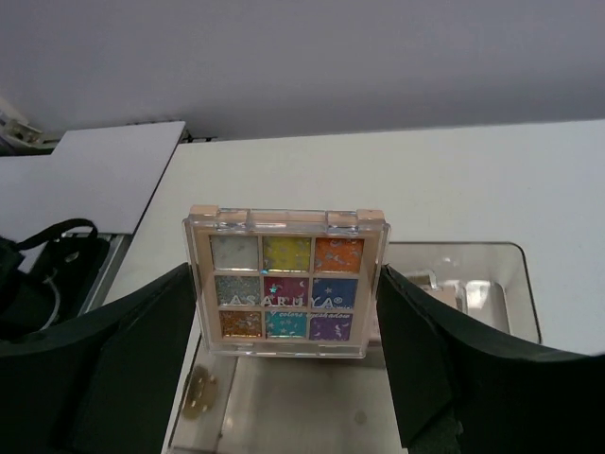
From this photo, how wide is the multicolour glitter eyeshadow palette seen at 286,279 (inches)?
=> 2.7
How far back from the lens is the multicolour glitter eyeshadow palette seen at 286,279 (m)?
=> 0.140
